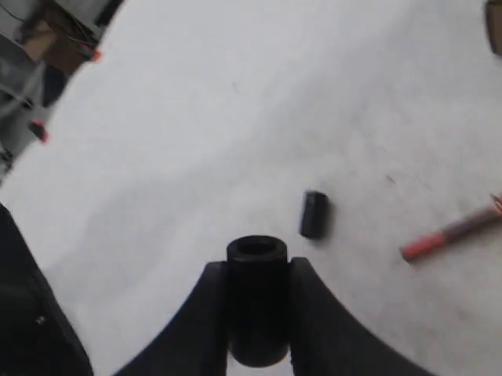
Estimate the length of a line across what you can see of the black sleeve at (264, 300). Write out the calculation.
Physical size ≈ 1.6 cm
Opposite edges: (230, 302), (288, 300)
Size in pixels = √((288 − 230)² + (302 − 300)²) = 58 px
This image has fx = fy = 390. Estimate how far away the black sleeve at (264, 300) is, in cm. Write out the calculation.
Distance = focal length × physical size ÷ size in pixels = 390 × 1.6 ÷ 58 = 10.8 cm
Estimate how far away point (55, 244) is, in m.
0.489
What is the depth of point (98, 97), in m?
0.587
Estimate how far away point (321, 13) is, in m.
0.389
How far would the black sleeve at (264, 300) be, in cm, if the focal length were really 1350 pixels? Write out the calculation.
Distance = focal length × physical size ÷ size in pixels = 1350 × 1.6 ÷ 58 = 37.2 cm
